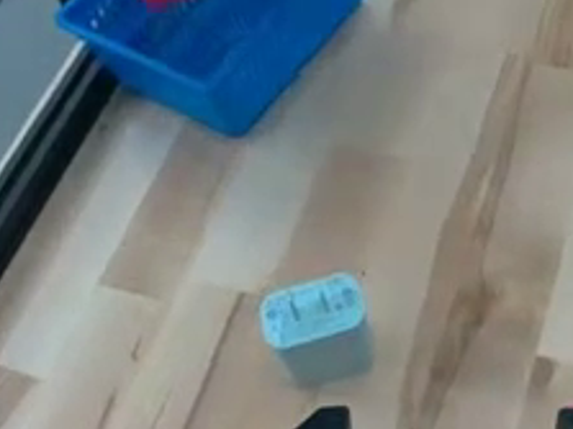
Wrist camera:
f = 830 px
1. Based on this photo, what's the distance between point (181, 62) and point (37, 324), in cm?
Estimated: 17.5 cm.
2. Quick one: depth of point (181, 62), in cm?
Depth: 50.4 cm.
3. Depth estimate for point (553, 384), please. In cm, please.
That's 34.6 cm.
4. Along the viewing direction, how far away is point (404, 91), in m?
Approximately 0.462 m.
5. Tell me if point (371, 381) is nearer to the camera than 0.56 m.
Yes
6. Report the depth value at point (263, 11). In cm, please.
It's about 51.9 cm away.
